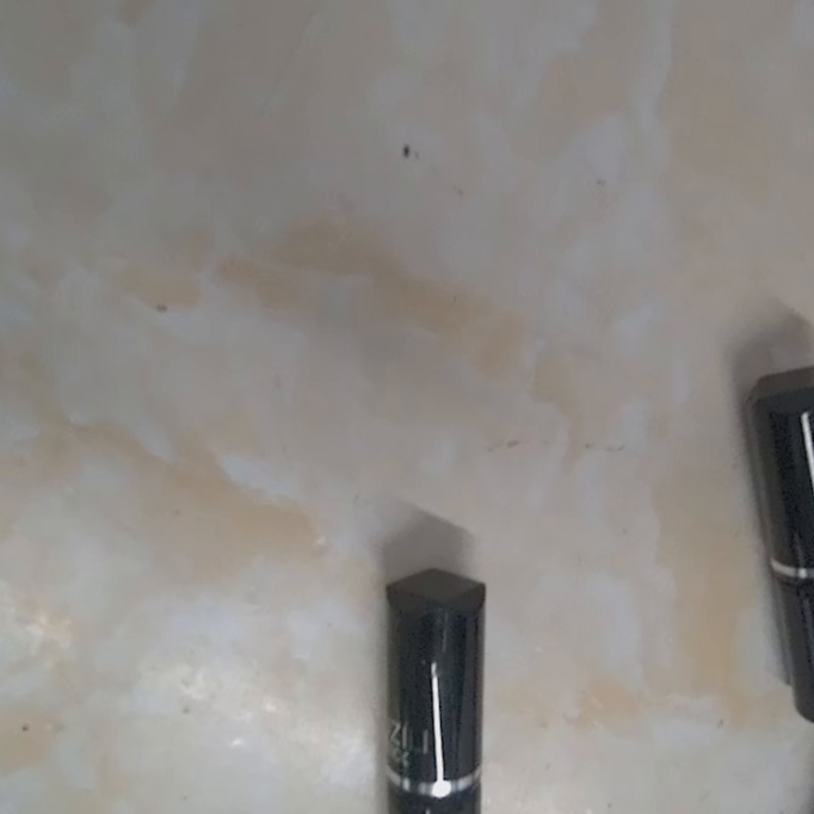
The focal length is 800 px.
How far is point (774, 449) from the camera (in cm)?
16.6
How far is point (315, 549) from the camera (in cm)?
15.9
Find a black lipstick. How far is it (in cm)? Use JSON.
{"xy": [436, 600], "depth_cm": 15.3}
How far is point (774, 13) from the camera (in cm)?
15.4
